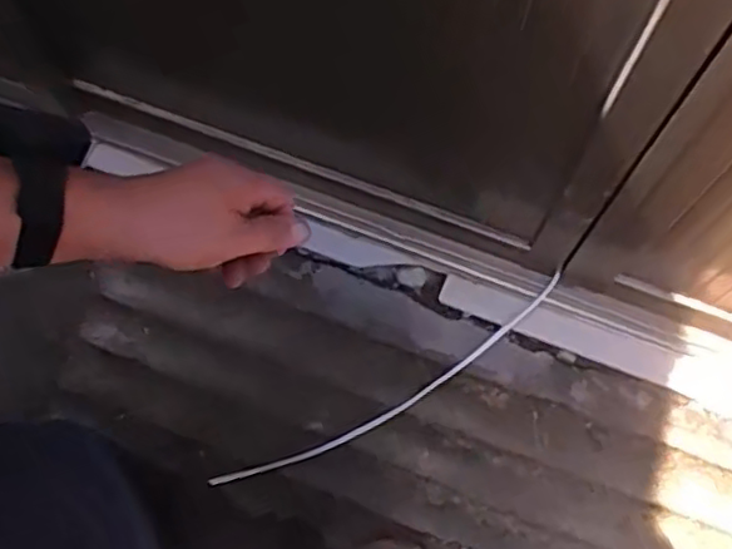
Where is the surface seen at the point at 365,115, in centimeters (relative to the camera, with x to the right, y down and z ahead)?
(-0.1, -31.1, 149.9)

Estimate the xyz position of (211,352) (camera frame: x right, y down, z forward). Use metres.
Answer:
(-0.238, 0.120, 1.176)

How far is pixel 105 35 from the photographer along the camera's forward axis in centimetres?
129.2

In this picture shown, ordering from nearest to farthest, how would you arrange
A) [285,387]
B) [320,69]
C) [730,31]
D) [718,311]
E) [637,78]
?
[730,31] < [637,78] < [718,311] < [285,387] < [320,69]

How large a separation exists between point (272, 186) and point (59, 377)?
80.4cm

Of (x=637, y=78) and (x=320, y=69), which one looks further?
(x=320, y=69)

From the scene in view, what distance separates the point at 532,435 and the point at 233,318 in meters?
0.480

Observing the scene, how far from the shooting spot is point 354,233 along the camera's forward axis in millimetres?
1147

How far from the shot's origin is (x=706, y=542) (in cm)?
108.0

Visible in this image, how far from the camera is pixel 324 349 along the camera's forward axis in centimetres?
115.5

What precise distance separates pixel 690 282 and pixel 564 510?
1.226ft

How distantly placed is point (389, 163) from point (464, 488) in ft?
2.301

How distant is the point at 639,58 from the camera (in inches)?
26.21

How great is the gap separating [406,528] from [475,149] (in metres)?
0.761

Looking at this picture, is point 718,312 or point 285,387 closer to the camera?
point 718,312

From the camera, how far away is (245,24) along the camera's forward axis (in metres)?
1.314

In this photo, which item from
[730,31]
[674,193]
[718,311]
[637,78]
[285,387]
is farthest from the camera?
[285,387]

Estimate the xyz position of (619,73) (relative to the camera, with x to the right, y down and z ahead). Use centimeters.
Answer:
(23.1, -18.3, 69.4)

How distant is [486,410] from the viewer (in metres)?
1.125

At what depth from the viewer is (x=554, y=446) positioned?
1115 millimetres

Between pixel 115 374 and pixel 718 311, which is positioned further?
pixel 115 374

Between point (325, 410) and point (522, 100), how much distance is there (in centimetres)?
71.1

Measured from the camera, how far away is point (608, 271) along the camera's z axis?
1.048 metres
